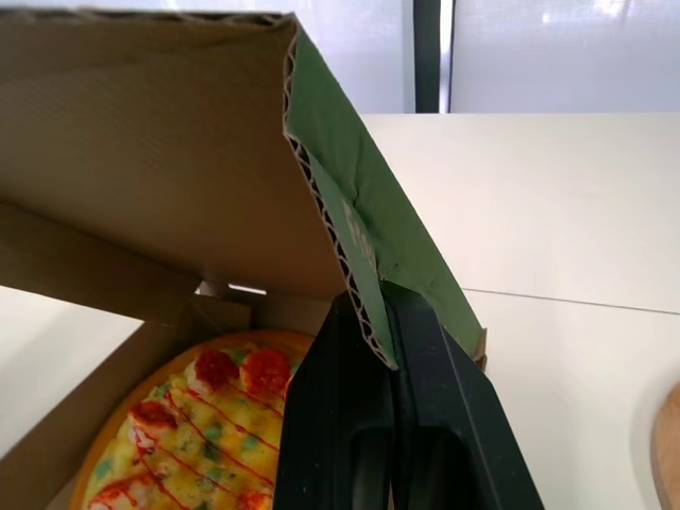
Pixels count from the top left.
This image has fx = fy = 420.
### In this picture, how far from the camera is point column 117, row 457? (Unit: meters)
About 0.237 meters

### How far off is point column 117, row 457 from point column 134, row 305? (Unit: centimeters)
About 8.8 centimeters

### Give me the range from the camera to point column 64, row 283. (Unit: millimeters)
About 223 millimeters

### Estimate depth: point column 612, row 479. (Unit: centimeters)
About 20.9 centimeters

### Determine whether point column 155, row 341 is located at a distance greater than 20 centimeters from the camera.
Yes

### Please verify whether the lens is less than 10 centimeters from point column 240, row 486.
No

